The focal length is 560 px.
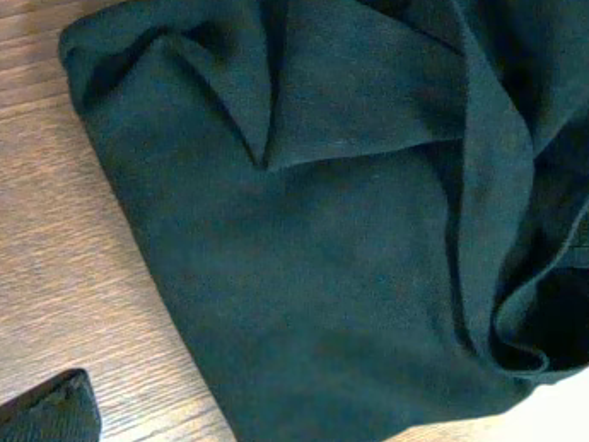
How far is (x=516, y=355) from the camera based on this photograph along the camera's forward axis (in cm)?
23.9

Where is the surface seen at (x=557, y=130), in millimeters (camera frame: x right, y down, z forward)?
(103, -36, 206)

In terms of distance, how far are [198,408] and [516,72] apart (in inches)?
7.82

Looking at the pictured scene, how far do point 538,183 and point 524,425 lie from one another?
0.435 ft

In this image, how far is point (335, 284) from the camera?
23.3cm

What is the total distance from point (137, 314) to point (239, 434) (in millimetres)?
68

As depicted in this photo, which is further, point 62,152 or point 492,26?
point 62,152

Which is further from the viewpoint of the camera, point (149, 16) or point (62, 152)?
point (62, 152)

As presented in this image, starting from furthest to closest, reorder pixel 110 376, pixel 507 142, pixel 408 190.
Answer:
pixel 110 376, pixel 408 190, pixel 507 142

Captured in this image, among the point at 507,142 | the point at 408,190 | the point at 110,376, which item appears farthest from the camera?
the point at 110,376

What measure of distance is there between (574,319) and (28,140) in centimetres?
24.1

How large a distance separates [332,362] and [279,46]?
133mm

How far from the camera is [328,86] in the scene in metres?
0.208

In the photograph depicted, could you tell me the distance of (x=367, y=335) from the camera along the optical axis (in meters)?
0.242

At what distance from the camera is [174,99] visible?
21.3cm

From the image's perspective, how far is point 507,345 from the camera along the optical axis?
23.9cm

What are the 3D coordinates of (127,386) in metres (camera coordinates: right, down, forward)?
(-0.071, 0.071, 0.254)

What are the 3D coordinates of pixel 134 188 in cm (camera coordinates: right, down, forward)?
(-6.0, -1.3, 22.0)

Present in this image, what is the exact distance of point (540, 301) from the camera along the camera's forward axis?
0.243 m

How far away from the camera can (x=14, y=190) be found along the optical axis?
0.233 meters

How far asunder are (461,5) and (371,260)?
0.107 m

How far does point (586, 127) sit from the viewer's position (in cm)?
21.8
